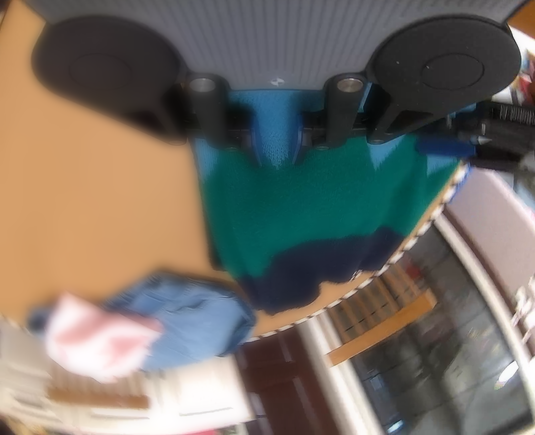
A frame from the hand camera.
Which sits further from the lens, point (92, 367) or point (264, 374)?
point (264, 374)
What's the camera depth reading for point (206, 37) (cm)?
4.2 centimeters
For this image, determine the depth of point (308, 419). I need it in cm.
163.2 centimeters
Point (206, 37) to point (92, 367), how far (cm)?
50.6 centimeters
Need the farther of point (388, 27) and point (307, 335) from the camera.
point (307, 335)
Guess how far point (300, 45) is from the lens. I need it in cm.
4.6 centimeters
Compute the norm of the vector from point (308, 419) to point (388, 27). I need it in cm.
248.5 centimeters
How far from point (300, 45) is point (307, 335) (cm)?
259.0 centimeters
